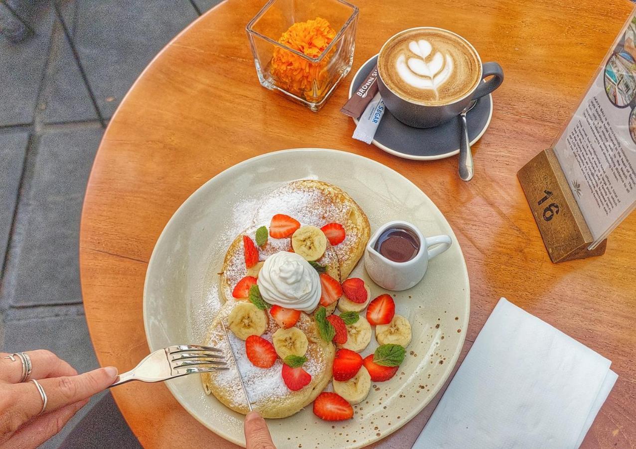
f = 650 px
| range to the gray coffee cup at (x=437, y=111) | 59.5cm |
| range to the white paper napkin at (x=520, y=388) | 54.7cm |
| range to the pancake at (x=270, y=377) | 54.7cm |
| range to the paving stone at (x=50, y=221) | 97.4cm |
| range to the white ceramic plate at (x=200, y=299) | 58.9cm |
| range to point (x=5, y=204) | 98.8cm |
